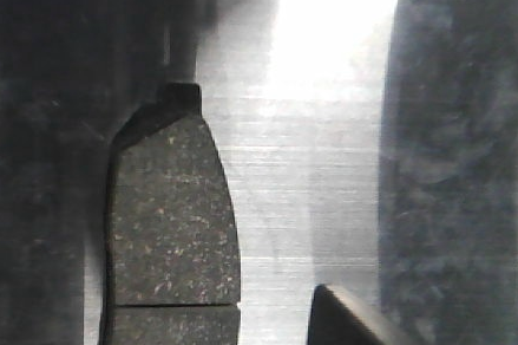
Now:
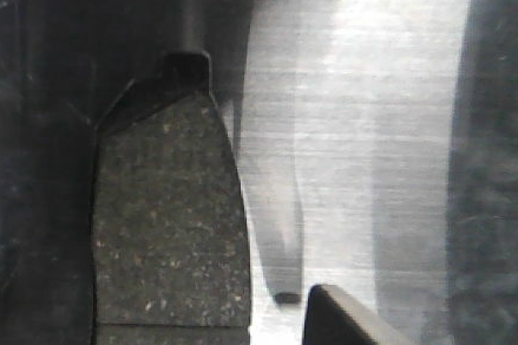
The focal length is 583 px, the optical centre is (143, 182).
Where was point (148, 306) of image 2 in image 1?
[156, 288]
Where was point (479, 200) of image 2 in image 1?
[411, 198]
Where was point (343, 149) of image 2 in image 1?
[306, 159]
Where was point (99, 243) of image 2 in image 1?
[117, 237]
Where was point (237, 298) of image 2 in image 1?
[229, 278]
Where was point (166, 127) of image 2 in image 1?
[171, 139]
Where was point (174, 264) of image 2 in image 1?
[178, 252]
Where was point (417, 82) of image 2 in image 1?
[359, 105]
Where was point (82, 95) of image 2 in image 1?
[96, 116]
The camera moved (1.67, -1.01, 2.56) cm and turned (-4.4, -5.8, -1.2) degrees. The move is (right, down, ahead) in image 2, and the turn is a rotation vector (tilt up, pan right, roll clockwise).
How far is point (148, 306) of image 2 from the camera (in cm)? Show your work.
In image 1: (156, 288)
Lens distortion: small
Corrected for the turn = (156, 288) rotated by (4.4, 5.8, 1.2) degrees = (213, 244)
Shift in x = 213 - 148 = 65 px
Pixels from centre = 213 - 143 = 70 px
Depth = (focal length · move right - pixels from centre · move ahead) / shift = (583 · 1.67 - 70 · 2.56) / 65 = (973.61 - 179.2) / 65 = 794.41 / 65 = 12.2 cm
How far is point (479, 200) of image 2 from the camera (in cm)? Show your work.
In image 1: (411, 198)
Lens distortion: small
Corrected for the turn = (411, 198) rotated by (4.4, 5.8, 1.2) degrees = (486, 159)
Shift in y = 159 - 200 = -41 px
Pixels from centre = 159 - 182 = -23 px
Depth = (focal length · move down - pixels from centre · move ahead) / shift = (583 · (-1.01) - (-23) · 2.56) / (-41) = (-588.83 - (-58.88)) / (-41) = -529.95 / (-41) = 12.9 cm
